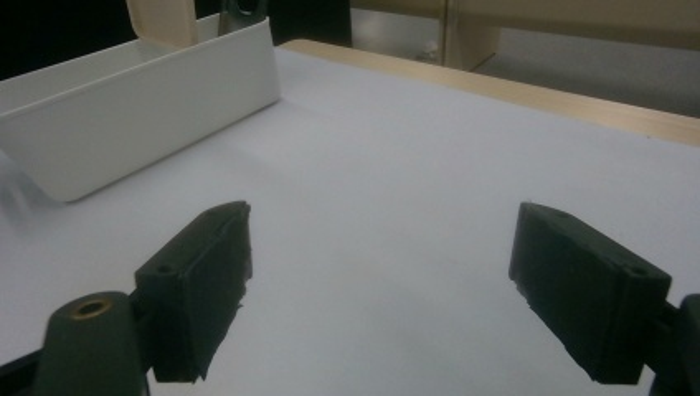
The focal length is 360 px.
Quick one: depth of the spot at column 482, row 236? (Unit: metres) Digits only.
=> 0.251
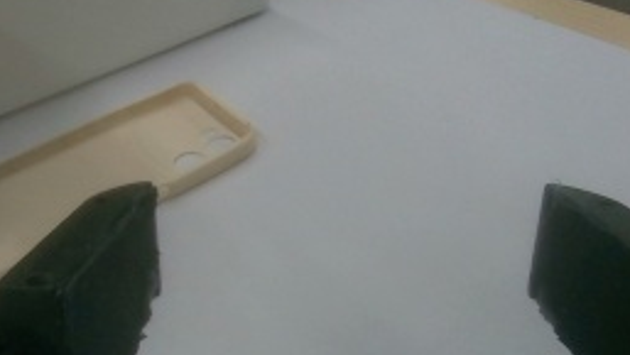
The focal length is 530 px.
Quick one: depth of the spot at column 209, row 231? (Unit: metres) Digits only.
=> 0.257
